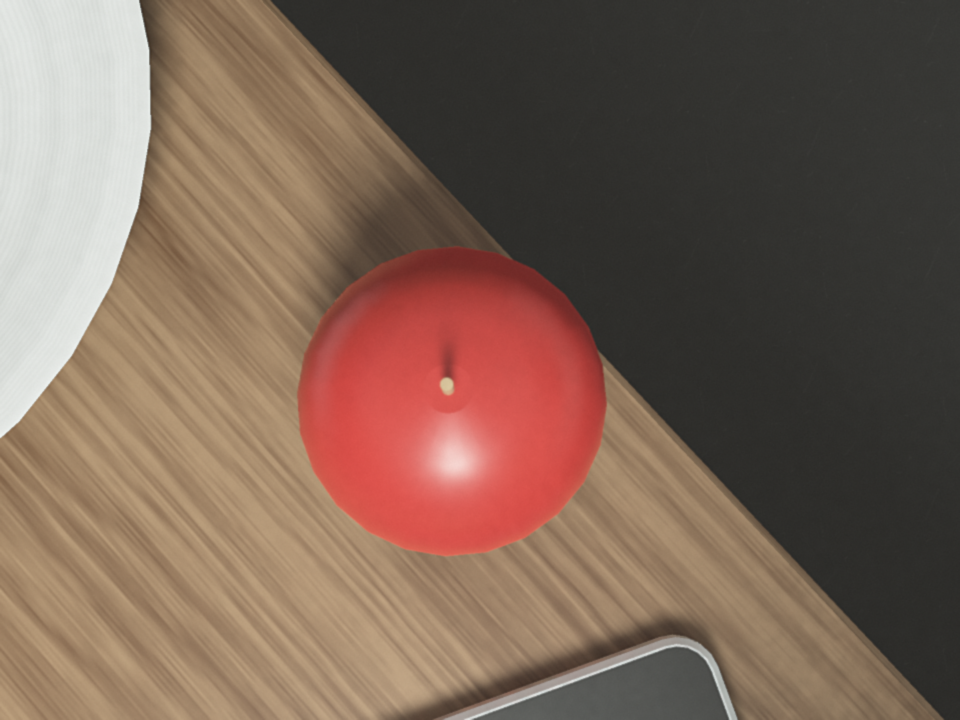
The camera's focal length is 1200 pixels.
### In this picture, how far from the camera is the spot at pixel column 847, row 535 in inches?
About 47.3 inches

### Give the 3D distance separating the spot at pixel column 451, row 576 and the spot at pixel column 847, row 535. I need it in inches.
About 38.5 inches

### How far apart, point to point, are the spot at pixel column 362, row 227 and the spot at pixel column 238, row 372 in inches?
About 1.9 inches

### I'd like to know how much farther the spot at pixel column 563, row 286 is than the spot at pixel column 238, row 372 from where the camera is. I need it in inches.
About 36.2 inches

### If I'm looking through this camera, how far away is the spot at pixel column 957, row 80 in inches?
About 49.3 inches

